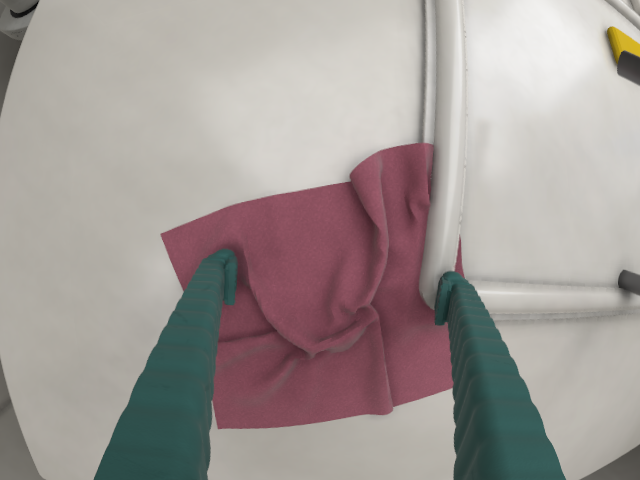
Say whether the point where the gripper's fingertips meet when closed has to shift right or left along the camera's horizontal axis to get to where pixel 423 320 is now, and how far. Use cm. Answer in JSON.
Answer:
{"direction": "right", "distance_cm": 9.2}

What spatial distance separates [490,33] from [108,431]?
71.5 centimetres

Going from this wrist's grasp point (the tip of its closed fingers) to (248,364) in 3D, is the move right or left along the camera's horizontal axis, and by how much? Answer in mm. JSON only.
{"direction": "left", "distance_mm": 92}

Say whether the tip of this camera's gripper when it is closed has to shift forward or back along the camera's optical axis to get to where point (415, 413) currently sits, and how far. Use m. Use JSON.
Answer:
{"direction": "forward", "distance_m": 0.039}

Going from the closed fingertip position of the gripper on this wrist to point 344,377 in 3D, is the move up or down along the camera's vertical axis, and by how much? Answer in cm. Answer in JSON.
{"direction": "down", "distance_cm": 10.7}

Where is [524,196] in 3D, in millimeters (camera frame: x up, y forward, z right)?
(51, 318, 239)

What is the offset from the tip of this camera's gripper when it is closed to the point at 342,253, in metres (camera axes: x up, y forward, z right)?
(0.030, 0.010, 0.005)

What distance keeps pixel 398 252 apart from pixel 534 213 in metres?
0.184

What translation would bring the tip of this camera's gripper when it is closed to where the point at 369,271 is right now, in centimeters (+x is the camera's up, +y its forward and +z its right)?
(1.3, 0.0, 3.1)

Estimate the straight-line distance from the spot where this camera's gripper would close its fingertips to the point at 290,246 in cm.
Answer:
5.9

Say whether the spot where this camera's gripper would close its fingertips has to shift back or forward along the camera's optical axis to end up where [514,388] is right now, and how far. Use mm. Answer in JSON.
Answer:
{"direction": "back", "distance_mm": 211}

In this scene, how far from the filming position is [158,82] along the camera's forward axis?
0.929 feet

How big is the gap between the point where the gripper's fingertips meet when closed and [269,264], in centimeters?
6.9

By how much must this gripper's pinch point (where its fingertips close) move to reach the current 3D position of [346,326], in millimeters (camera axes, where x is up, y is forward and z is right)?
(-41, 2, 9)

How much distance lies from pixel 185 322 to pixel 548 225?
39.7 cm

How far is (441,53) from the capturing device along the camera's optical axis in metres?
0.285

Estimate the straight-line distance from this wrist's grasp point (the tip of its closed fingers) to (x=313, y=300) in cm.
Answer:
3.2

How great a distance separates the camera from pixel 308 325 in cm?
30.4

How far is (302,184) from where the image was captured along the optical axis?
306 mm

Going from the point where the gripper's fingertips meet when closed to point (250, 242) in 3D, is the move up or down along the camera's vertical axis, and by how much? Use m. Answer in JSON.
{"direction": "up", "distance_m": 0.040}
